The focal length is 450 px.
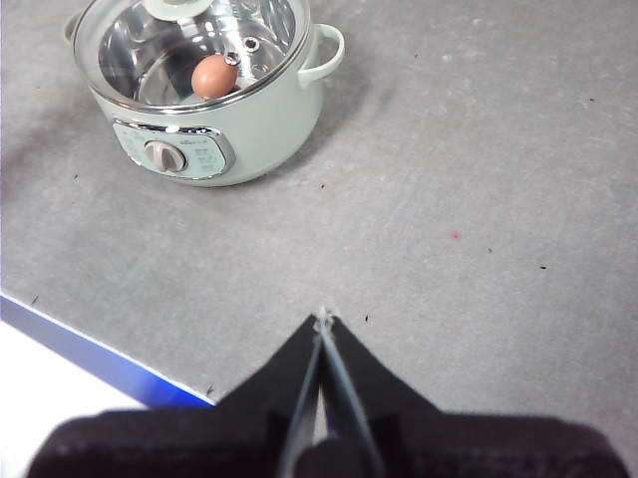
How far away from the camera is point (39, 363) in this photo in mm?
435

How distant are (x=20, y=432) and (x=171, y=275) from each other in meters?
0.191

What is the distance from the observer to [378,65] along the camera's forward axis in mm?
593

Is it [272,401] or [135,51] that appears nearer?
[272,401]

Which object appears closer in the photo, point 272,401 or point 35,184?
point 272,401

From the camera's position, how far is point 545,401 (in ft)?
1.295

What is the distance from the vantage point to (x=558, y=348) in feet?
1.361

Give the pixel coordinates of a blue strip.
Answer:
[101,358]

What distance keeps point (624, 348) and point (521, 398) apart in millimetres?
109

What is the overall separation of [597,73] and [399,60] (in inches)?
9.68

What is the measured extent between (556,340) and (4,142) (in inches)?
26.47

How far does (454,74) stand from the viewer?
1.894 ft

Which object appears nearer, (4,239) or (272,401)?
(272,401)

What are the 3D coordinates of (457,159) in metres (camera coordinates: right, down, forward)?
(0.149, -0.090, 0.517)

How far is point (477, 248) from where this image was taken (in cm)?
46.5

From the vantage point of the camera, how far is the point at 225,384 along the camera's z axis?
41.9cm

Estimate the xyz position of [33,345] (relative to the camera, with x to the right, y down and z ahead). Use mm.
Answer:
(-289, 106, 444)

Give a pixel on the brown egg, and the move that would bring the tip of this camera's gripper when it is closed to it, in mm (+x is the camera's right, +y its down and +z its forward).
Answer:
(214, 76), offset (-120, -200, 351)

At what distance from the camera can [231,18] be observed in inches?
19.90

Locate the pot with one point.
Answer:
(204, 94)
